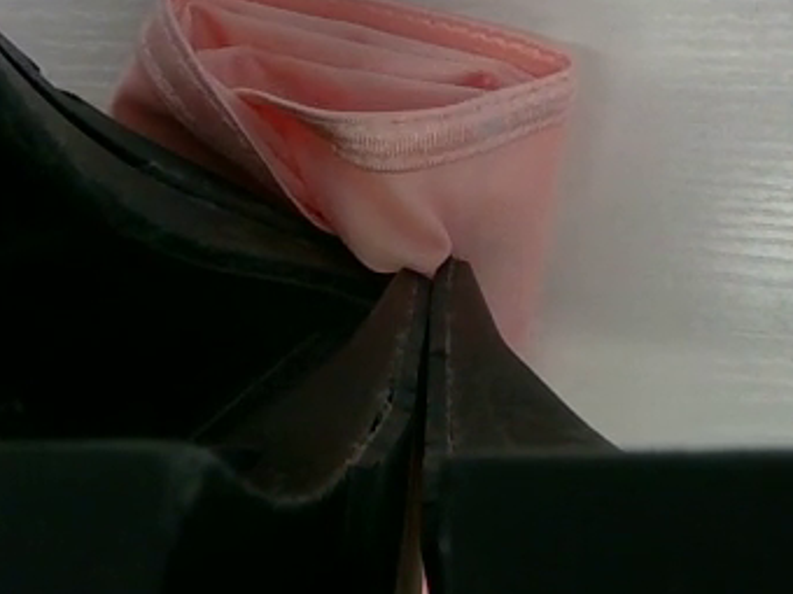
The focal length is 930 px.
Operator: i wonder if the salmon-pink napkin is wider than 3 cm
Robot: Yes.
Operator: Can u tell how long the salmon-pink napkin is
A rough figure will do.
Robot: 7 cm.
Operator: So how far away from us is the salmon-pink napkin in this picture? A rough figure will do.
Robot: 14 cm.
